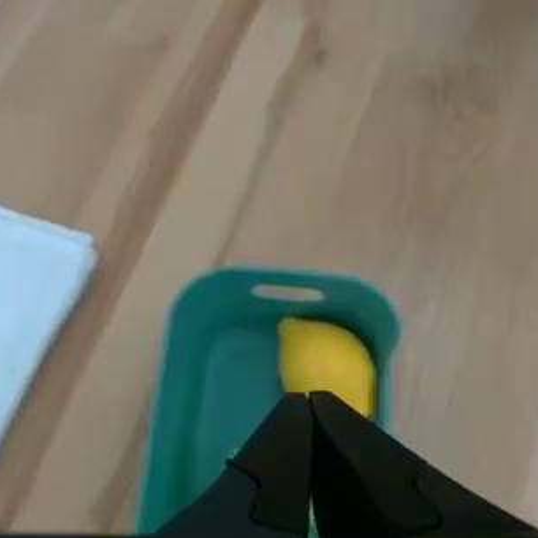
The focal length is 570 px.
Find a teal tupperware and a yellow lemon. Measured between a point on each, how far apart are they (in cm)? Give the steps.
Teal tupperware: pixel (218, 392), depth ≈ 29.8 cm
Yellow lemon: pixel (324, 356), depth ≈ 26.4 cm
Difference in the image plane ≈ 5.5 cm
Depth difference = 29.8 - 26.4 = 3.4 cm
Straight-line distance = √(difference in the image plane² + depth difference²) = √(5.5² + 3.4²) = 6.5 cm
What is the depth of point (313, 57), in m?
0.37
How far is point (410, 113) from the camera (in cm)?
35.6
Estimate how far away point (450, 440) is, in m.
0.29
